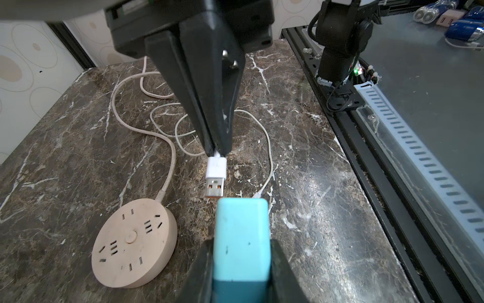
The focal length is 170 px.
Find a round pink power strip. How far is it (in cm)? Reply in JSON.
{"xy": [133, 242], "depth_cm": 22.0}
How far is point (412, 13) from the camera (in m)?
0.546
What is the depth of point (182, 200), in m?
0.277
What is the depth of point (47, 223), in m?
0.280
